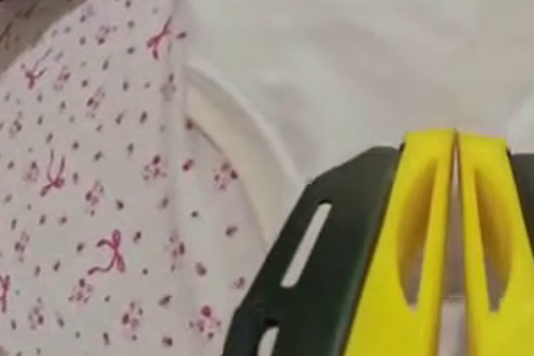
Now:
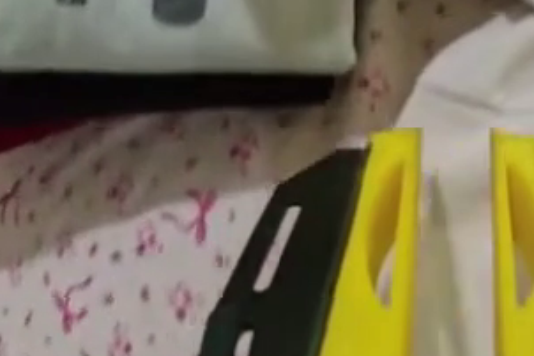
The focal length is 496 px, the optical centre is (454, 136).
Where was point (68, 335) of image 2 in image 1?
[28, 93]
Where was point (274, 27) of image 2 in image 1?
out of view
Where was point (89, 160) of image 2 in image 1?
out of view
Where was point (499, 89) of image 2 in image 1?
out of view
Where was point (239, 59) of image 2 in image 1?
out of view
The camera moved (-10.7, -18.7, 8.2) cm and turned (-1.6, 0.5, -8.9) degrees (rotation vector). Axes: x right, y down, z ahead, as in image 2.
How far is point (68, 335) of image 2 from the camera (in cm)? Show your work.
Match in image 1: (28, 93)
Lens distortion: too large to triangulate
Depth by eye ≈ 19.3 cm
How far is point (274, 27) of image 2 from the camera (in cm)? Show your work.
Match in image 1: out of view, so can't triangulate
Depth by eye ≈ 17.1 cm
